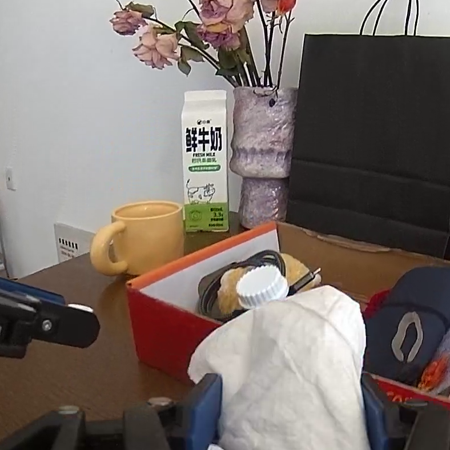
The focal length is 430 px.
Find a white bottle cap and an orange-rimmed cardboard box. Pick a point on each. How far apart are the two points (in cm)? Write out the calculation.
White bottle cap: at (263, 284), depth ~ 32.6 cm
Orange-rimmed cardboard box: at (168, 330), depth ~ 30.9 cm
Gap in the image plane ~ 7.9 cm
Depth gap = 32.6 - 30.9 = 1.7 cm
Distance = sqrt(gap in the image plane**2 + depth gap**2) = sqrt(7.9**2 + 1.7**2) = 8.1 cm
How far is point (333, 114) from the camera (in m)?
0.579
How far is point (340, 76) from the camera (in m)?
0.555
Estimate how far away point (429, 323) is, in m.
0.314
